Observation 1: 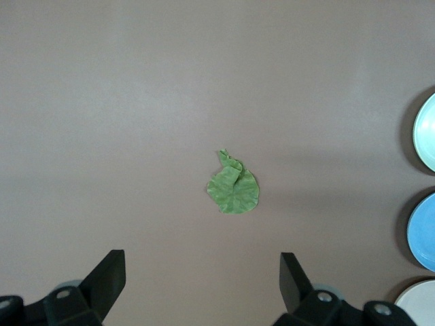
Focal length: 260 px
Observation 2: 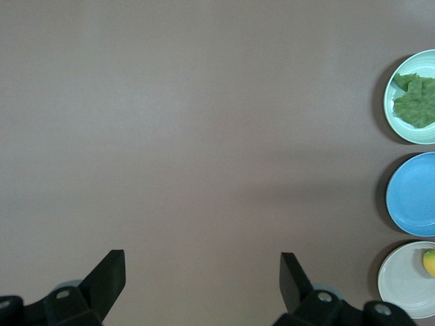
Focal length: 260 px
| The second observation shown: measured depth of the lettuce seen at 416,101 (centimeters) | 56.5 |
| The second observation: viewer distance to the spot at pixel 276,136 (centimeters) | 59.6 |
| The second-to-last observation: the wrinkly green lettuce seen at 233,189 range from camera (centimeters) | 58.4 |
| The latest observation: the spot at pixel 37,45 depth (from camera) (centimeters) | 56.8 |
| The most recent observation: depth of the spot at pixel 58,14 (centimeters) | 55.9 |
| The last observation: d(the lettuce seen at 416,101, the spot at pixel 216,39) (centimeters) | 45.3 |
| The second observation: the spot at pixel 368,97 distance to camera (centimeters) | 58.4 |
